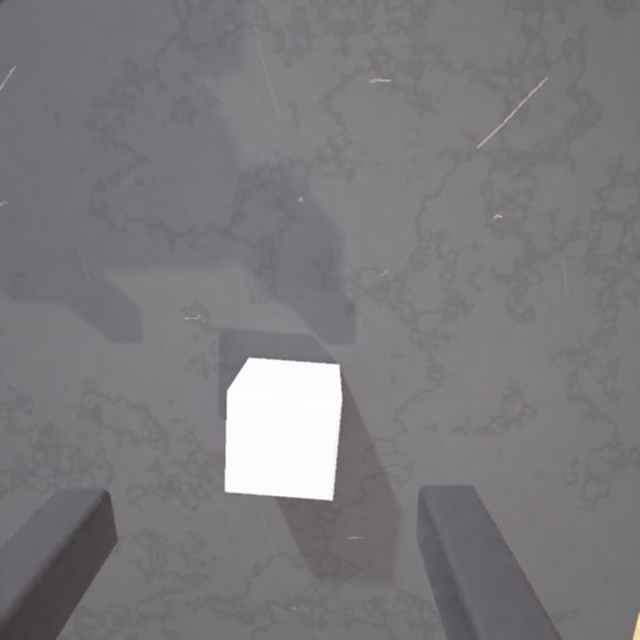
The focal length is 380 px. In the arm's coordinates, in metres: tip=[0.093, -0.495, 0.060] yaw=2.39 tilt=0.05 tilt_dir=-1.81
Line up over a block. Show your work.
Block: pixel (284, 429)
Spot straight below the gripper: (284, 430)
Error right in the picture ≈ 0.000 m
Error up in the picture ≈ 0.000 m
Picture right, in the arm's axes = (cos(yaw), sin(yaw)) = (cos(2.39), sin(2.39)) = (-0.731, 0.683)
Picture up, in the arm's axes = (-sin(yaw), cos(yaw)) = (-0.683, -0.731)
Move = error right × picture right + error up × picture up = 0.000 × (-0.731, 0.683) + 0.000 × (-0.683, -0.731) = (0.000, 0.000) m
New position = tip + move = (0.093, -0.495) + (0.000, 0.000) = (0.093, -0.495) m
Length of the move = √(0.000² + 0.000²) = 0.000 m
Lined up before moving (within 0.02 m)? 0.000 < 0.02, so yes
